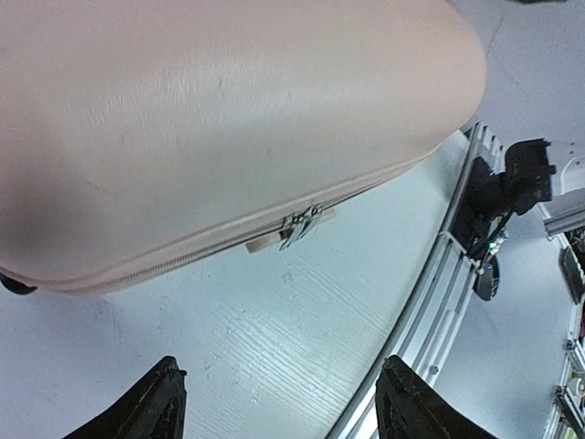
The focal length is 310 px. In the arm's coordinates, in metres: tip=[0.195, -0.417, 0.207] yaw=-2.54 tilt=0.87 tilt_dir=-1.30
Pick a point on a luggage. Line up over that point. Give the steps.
Luggage: at (177, 132)
Where the gripper would land: (205, 344)
Error right in the picture ~ -0.042 m
Error up in the picture ~ 0.079 m
Picture right, in the arm's axes = (cos(yaw), sin(yaw)) = (cos(-2.54), sin(-2.54)) = (-0.824, -0.566)
Picture up, in the arm's axes = (-sin(yaw), cos(yaw)) = (0.566, -0.824)
Move = error right * picture right + error up * picture up = -0.042 * (-0.824, -0.566) + 0.079 * (0.566, -0.824) = (0.079, -0.041) m
Goal = tip + move = (0.195, -0.417) + (0.079, -0.041) = (0.274, -0.458) m
Length of the move = sqrt(0.079**2 + (-0.041)**2) = 0.089 m
Lined up to begin with (within 0.02 m)? 0.089 >= 0.02, so no
